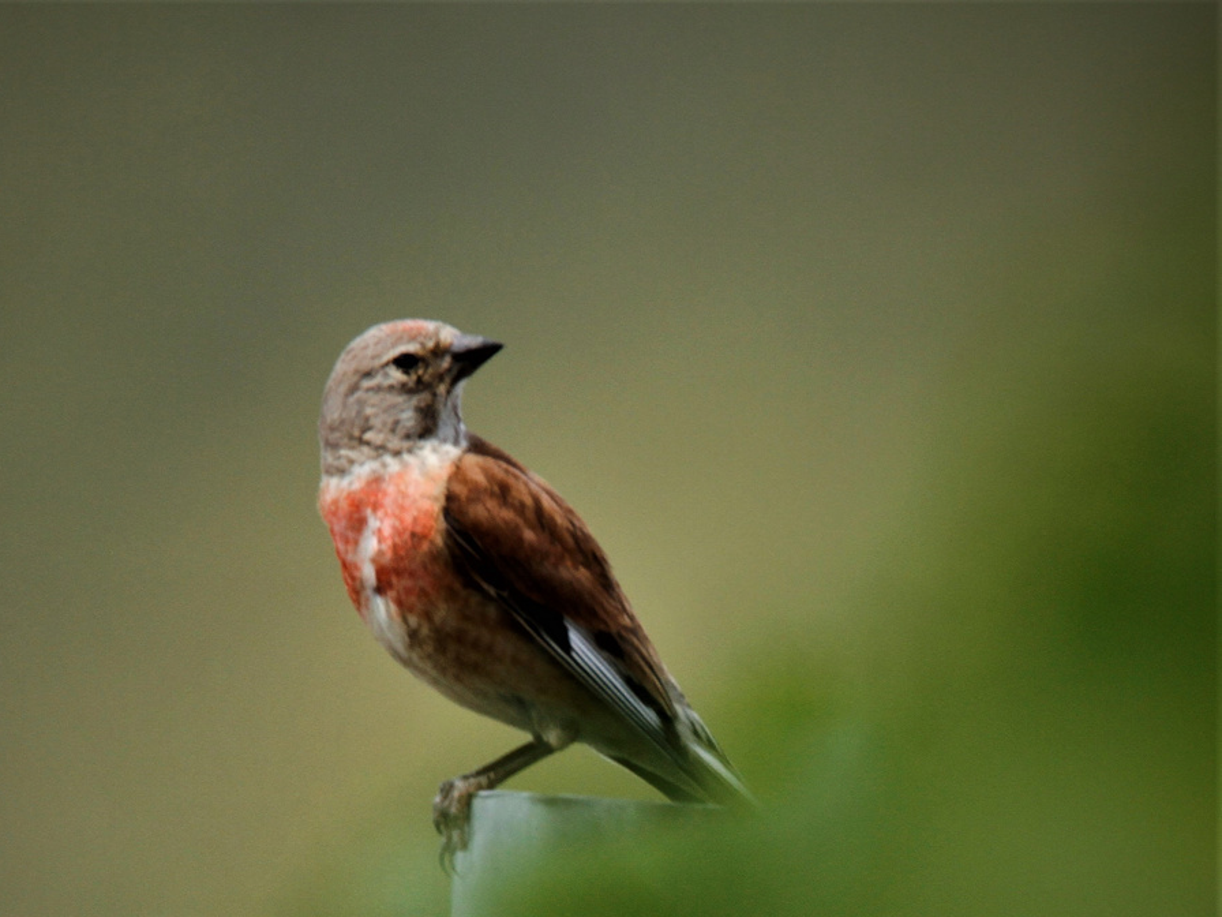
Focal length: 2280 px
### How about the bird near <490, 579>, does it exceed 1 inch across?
Yes

